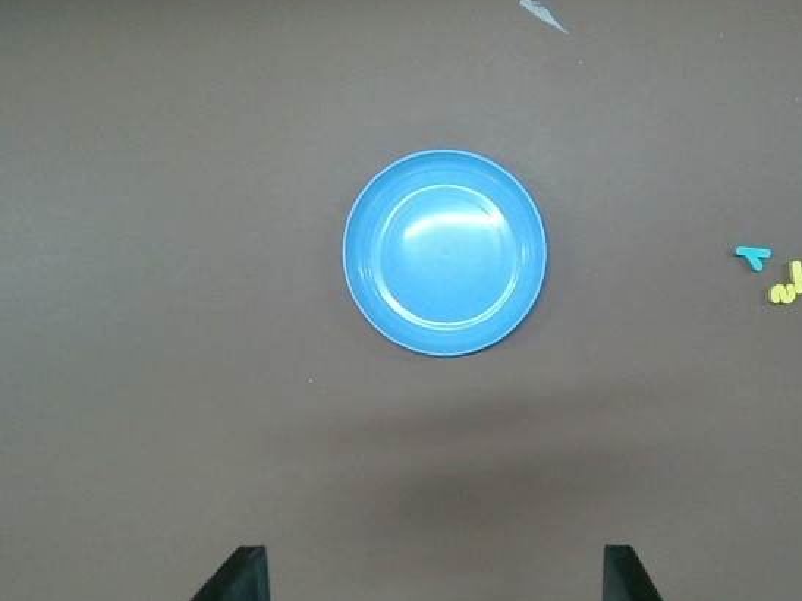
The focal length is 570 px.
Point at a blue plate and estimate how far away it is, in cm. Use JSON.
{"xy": [444, 248], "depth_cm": 56.5}
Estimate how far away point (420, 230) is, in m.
0.563
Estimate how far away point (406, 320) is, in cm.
56.9
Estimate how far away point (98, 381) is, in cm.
59.1
